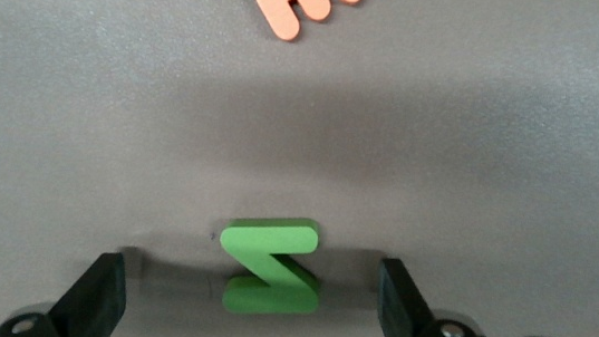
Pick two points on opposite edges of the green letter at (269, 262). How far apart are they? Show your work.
Real span: about 3.1 cm
Endpoints: (269, 219), (269, 313)
Apparent span = 313 - 219 = 94 px
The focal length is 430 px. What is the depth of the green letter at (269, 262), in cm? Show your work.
Depth = focal length * real span / apparent span = 430 * 3.1 / 94 = 14.2 cm
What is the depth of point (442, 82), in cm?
14.2
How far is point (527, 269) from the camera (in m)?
0.146
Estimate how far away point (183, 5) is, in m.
0.143
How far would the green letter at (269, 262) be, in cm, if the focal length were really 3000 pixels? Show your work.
Depth = focal length * real span / apparent span = 3000 * 3.1 / 94 = 98.9 cm
